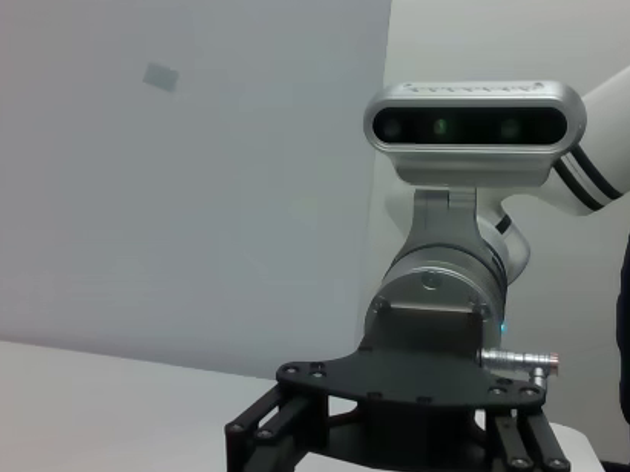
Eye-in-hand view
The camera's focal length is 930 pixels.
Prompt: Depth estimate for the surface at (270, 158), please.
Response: 87.2 cm.

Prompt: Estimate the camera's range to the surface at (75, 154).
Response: 88.1 cm.

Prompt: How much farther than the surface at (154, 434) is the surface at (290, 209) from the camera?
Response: 18.8 cm.

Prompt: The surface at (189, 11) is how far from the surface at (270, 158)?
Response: 15.6 cm.

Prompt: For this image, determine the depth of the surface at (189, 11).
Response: 85.5 cm.

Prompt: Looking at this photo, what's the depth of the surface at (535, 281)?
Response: 205.1 cm.

